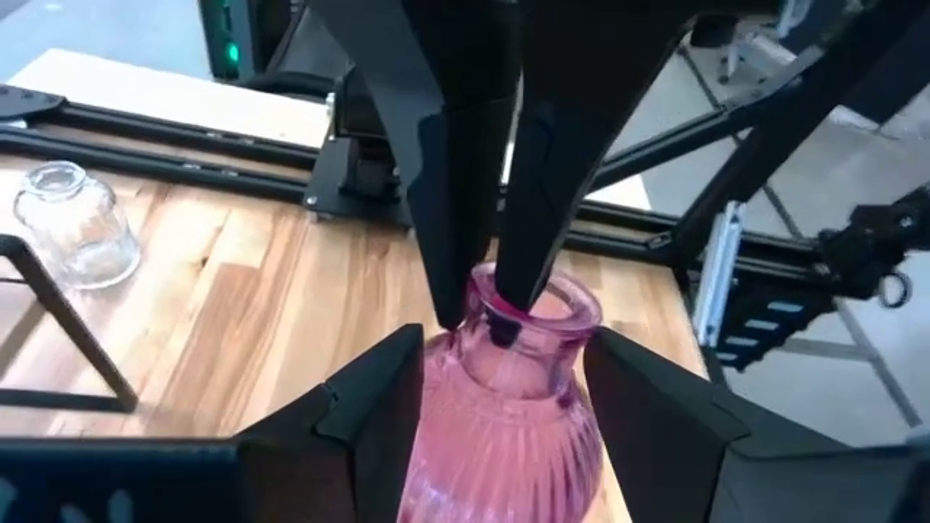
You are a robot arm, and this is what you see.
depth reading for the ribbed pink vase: 105 mm
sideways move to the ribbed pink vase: left by 2 mm
